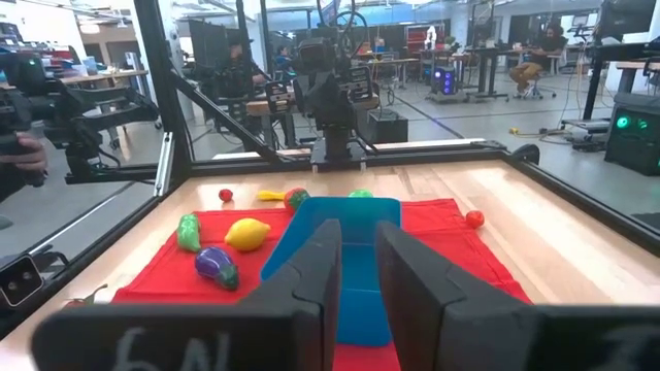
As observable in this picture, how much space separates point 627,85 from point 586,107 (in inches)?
19.38

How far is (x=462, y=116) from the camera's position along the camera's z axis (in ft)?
14.235

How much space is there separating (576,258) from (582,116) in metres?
4.475

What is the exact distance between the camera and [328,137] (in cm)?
75.2

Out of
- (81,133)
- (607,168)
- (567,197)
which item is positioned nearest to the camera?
(567,197)

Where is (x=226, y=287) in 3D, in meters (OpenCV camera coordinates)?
(-0.115, 0.115, 0.376)

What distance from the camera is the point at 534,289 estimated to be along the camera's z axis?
35.0 centimetres

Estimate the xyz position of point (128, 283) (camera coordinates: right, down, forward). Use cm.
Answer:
(-24.4, 12.1, 40.6)

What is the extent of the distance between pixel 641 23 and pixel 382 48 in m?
2.670

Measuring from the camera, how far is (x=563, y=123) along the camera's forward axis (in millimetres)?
3678

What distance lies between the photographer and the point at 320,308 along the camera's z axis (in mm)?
58

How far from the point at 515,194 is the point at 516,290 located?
0.278 m

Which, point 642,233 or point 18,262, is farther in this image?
point 642,233

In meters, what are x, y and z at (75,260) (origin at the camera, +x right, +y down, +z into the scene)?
(-0.343, 0.102, 0.451)

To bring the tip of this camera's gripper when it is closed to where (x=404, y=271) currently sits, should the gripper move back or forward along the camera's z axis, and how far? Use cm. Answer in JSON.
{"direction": "back", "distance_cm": 3.4}

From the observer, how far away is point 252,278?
1.305 ft

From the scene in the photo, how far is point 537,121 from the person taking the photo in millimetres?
4024

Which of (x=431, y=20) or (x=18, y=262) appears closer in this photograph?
(x=18, y=262)

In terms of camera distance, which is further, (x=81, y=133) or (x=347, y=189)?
(x=81, y=133)

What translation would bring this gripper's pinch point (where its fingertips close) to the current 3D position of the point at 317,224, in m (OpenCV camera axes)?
(-0.026, 0.034, 0.340)

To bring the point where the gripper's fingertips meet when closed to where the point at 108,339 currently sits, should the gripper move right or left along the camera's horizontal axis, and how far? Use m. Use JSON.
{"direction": "left", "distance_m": 0.034}

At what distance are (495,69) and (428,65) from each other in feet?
2.948

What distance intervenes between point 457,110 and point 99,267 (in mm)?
4818

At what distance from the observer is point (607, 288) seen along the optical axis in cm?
34.4

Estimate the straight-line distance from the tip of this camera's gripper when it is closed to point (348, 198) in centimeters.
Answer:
33.5

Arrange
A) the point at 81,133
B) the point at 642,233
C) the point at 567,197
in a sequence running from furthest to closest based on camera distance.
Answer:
the point at 81,133
the point at 567,197
the point at 642,233

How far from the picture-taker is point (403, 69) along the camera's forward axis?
4614 mm
